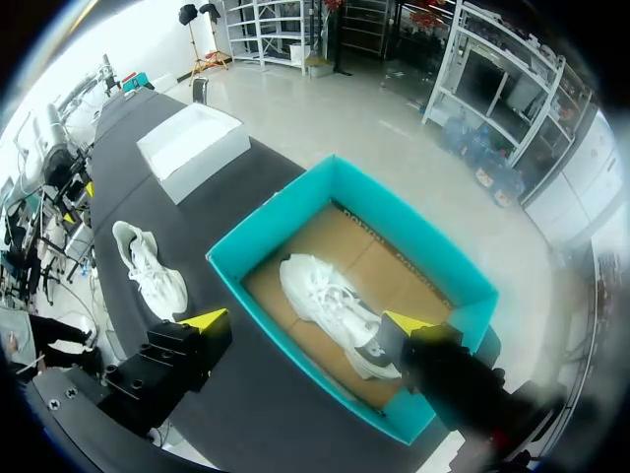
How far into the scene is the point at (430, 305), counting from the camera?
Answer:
375mm
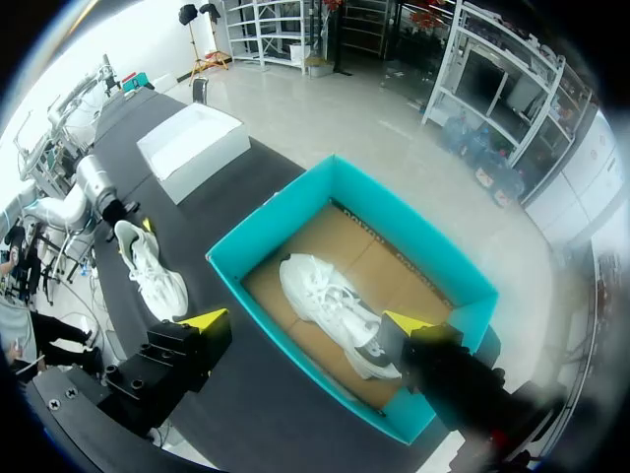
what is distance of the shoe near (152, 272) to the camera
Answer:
334mm
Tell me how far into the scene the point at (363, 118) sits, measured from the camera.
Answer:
1961mm
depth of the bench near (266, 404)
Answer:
301mm
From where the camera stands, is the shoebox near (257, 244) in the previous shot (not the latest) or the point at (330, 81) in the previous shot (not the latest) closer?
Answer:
The shoebox near (257, 244) in the previous shot (not the latest)
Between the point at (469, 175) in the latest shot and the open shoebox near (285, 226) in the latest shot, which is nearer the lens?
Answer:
The open shoebox near (285, 226) in the latest shot
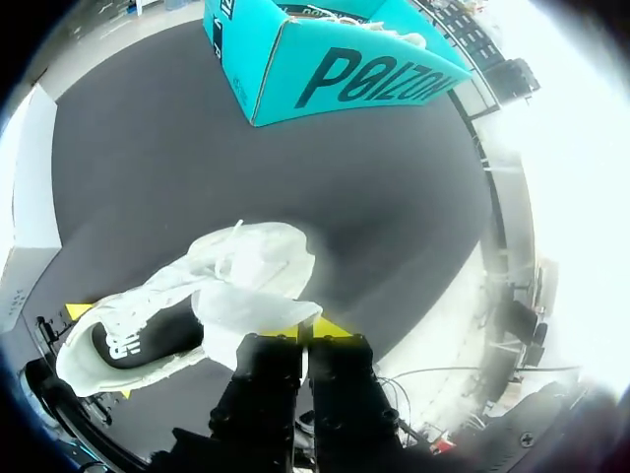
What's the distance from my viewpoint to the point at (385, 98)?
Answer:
262mm
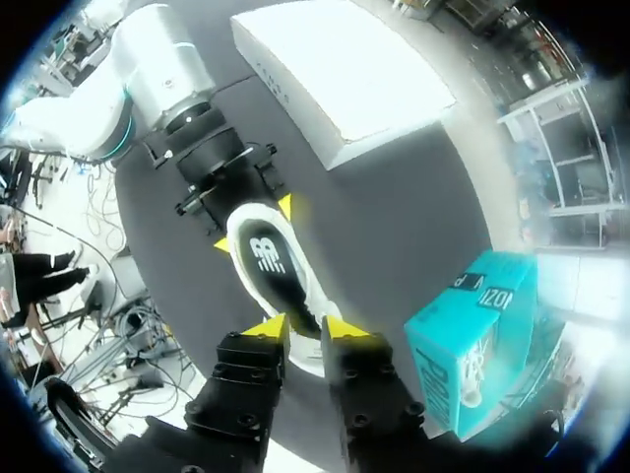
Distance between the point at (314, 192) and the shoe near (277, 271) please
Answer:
136mm
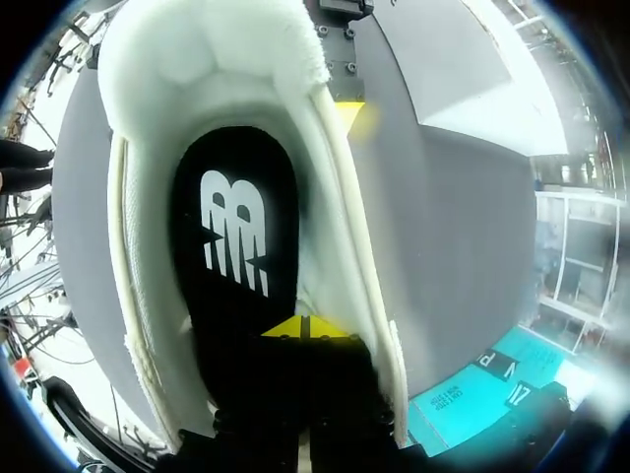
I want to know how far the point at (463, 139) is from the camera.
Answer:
148mm
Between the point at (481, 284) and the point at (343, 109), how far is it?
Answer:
240mm
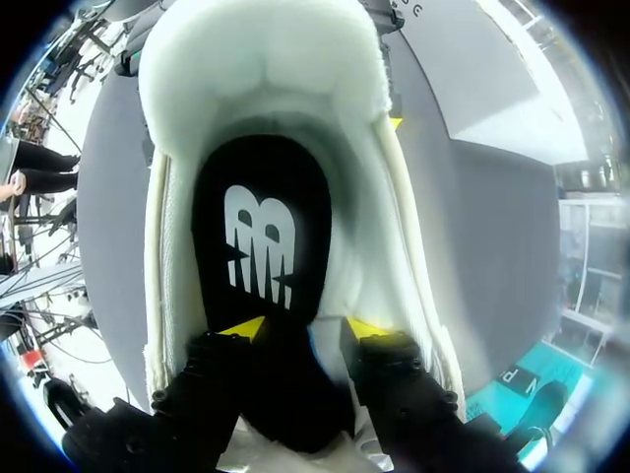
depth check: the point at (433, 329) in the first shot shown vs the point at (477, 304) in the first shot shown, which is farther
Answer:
The point at (477, 304) in the first shot shown
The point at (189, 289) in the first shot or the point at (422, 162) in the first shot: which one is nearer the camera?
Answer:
The point at (189, 289) in the first shot
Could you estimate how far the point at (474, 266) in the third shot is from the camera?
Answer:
1713mm
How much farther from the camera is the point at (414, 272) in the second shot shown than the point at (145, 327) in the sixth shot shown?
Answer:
273mm
